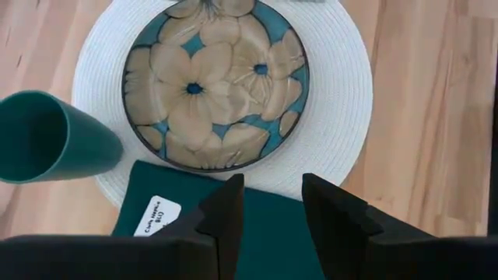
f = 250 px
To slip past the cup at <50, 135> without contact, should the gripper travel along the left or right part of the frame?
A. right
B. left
A
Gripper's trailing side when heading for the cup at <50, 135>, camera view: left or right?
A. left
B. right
B
